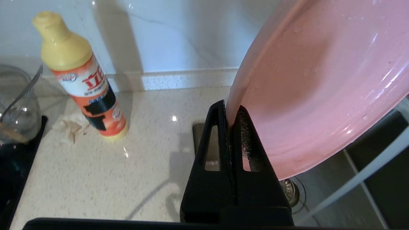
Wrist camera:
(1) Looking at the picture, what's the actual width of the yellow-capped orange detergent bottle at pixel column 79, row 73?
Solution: 2.4 in.
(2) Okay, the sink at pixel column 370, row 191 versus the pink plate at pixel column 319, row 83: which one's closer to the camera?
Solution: The pink plate.
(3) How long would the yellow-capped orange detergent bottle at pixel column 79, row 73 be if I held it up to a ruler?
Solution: 8.8 in.
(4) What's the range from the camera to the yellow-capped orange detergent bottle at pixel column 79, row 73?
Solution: 11.0 in.
